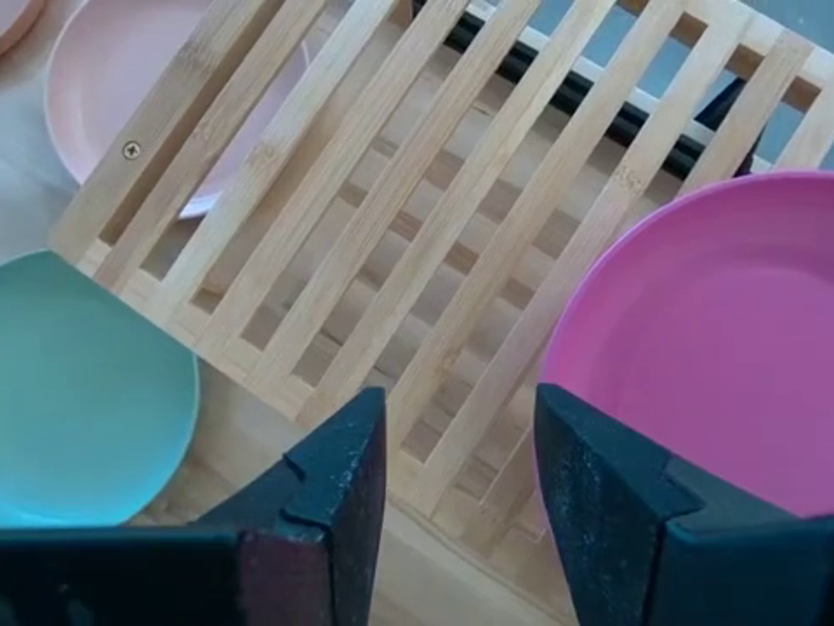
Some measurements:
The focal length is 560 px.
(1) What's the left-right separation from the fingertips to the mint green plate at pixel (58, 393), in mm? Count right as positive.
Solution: -270
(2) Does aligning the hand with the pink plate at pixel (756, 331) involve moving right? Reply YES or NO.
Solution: YES.
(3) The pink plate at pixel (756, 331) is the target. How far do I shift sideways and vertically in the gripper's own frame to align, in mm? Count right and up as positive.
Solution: (124, -27)
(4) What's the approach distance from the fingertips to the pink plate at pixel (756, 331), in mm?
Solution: 107
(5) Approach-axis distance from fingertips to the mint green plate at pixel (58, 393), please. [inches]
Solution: 10.5
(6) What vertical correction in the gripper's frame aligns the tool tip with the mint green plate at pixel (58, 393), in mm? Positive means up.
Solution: -143
